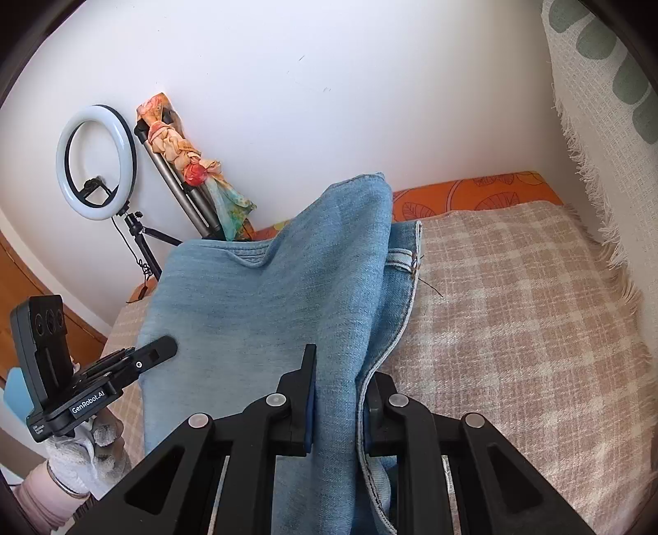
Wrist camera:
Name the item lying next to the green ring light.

The ring light is white, not green

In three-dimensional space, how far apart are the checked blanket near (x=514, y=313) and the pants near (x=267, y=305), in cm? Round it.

19

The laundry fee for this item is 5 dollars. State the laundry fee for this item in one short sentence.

The laundry fee is 5 dollars.

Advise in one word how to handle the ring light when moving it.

Gently

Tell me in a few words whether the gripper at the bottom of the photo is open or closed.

Partly open, around fabric

